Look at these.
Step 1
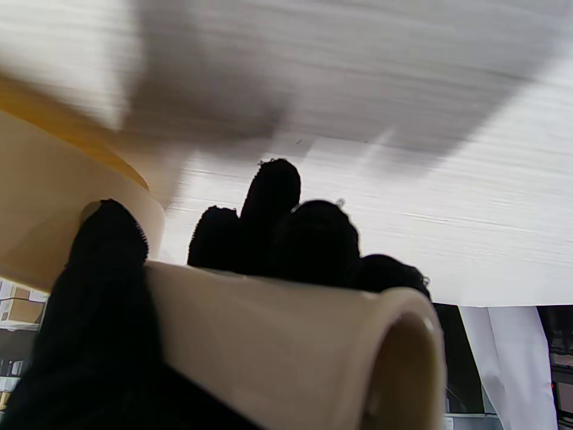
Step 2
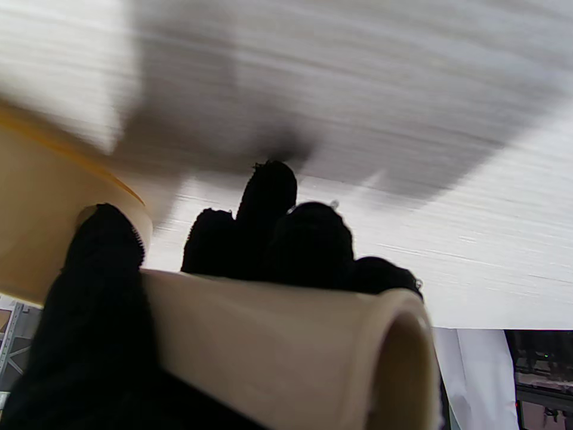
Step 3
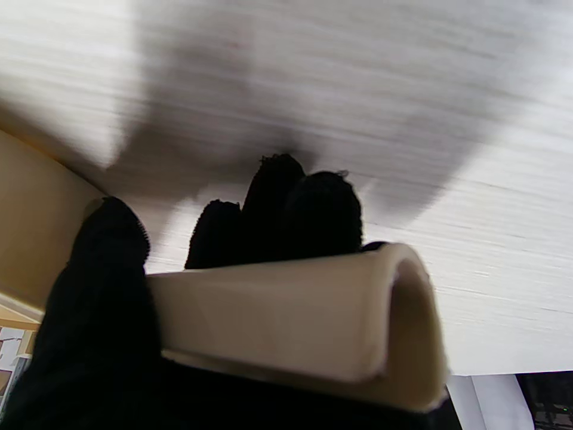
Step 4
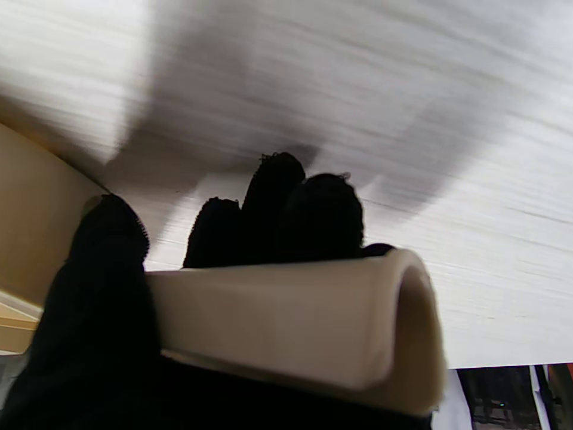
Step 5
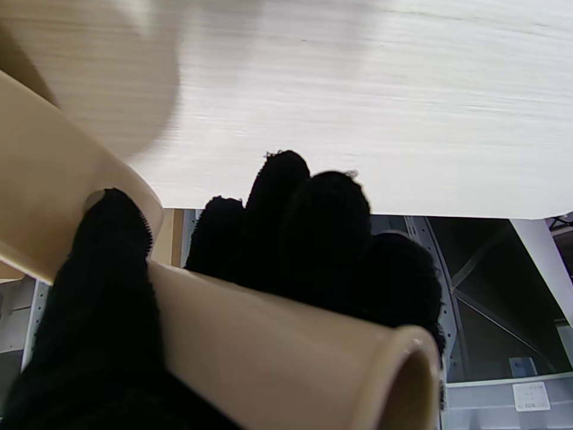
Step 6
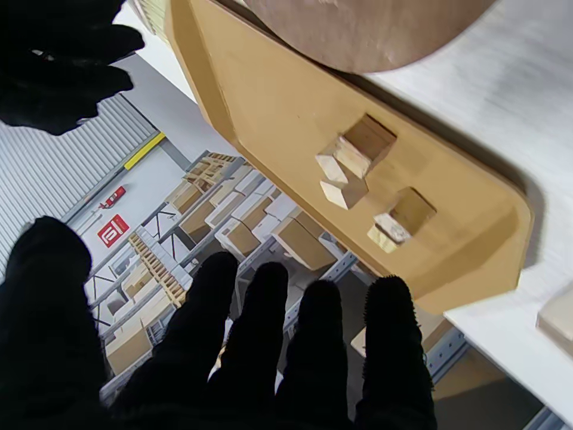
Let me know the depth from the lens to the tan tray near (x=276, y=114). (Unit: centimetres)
The camera is 34.4 cm from the tan tray near (x=276, y=114).
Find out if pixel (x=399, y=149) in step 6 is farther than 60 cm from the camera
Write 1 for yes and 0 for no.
0
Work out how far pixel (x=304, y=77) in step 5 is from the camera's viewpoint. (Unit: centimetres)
Around 18.9 cm.
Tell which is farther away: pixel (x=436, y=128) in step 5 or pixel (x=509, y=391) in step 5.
Pixel (x=509, y=391) in step 5 is more distant.
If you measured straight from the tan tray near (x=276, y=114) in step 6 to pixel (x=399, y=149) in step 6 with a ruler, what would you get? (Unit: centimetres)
14.6 cm or so.
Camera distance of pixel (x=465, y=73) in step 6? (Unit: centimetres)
18.2 cm or so.
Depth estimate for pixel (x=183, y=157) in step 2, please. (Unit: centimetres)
Its depth is about 11.4 cm.
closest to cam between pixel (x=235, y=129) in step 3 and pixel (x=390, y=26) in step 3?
Pixel (x=390, y=26) in step 3 is the nearer one.
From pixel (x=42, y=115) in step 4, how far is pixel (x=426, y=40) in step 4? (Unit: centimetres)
Around 10.8 cm.
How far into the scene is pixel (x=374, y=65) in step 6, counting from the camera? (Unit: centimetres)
Roughly 19.1 cm from the viewpoint.
